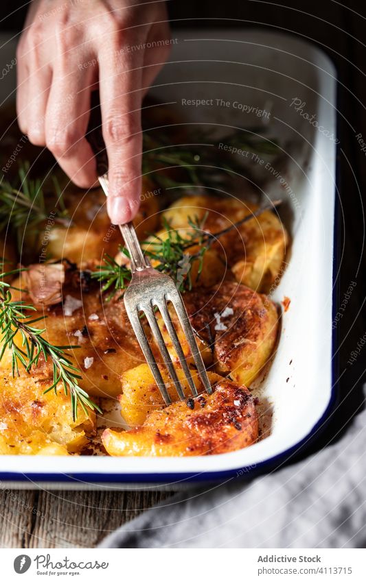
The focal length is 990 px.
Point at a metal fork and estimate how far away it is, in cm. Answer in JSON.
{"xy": [146, 301], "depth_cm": 42.5}
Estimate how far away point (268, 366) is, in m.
0.446
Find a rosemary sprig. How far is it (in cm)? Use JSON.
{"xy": [171, 253], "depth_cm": 45.3}
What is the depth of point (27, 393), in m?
0.417
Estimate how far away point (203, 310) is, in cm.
44.5
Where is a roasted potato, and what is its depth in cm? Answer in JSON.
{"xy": [192, 426], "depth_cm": 39.8}
